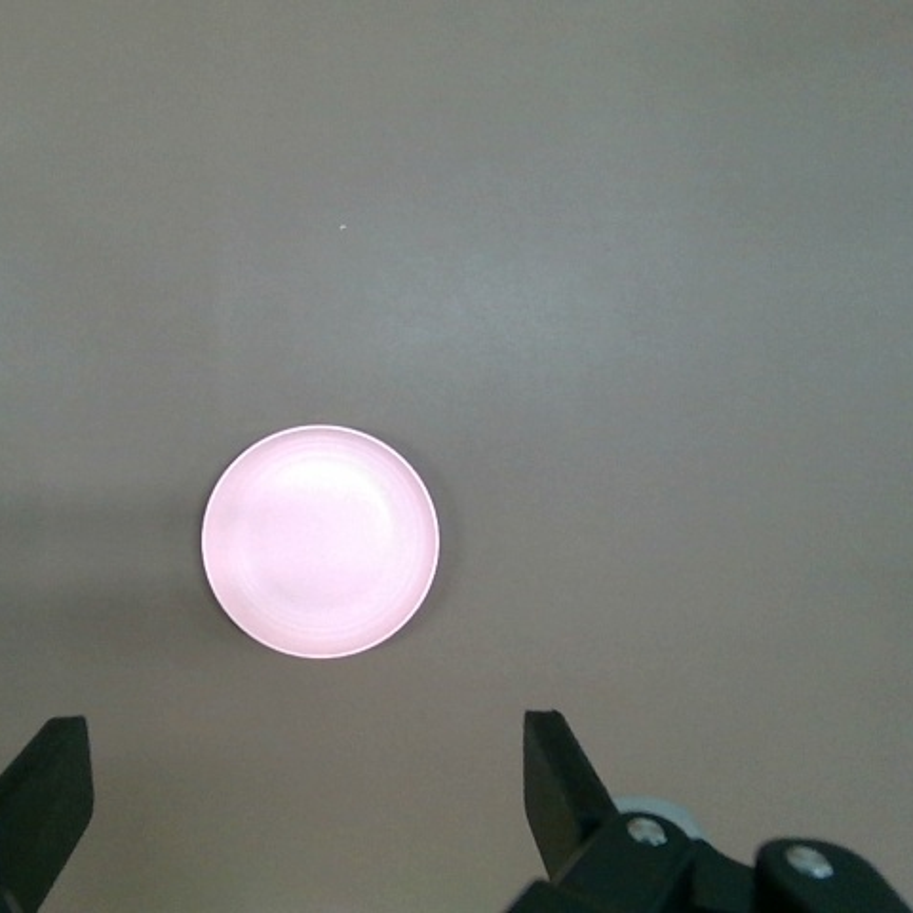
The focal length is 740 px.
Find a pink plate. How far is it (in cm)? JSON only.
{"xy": [320, 541], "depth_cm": 63.0}
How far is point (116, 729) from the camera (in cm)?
65.1
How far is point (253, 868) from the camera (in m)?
0.67
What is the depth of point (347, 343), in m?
0.62
